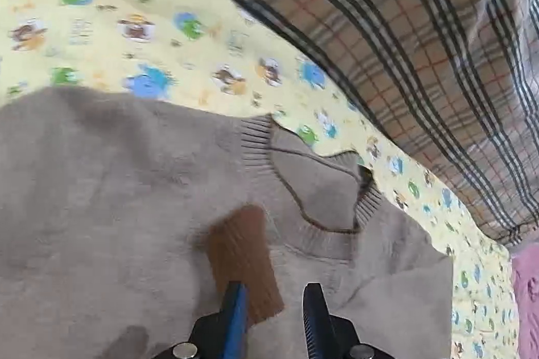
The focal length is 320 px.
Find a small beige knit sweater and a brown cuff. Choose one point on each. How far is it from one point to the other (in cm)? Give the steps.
Small beige knit sweater: at (41, 193), depth ≈ 13.9 cm
Brown cuff: at (244, 258), depth ≈ 18.4 cm
Gap in the image plane ≈ 11.6 cm
Depth gap = 18.4 − 13.9 = 4.5 cm
Distance = √(gap in the image plane² + depth gap²) = √(11.6² + 4.5²) = 12.4 cm
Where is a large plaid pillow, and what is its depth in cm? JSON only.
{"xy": [411, 18], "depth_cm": 27.4}
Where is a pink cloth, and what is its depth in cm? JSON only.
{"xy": [535, 302], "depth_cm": 114.1}
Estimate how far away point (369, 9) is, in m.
0.27
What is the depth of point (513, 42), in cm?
27.7
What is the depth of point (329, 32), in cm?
30.1
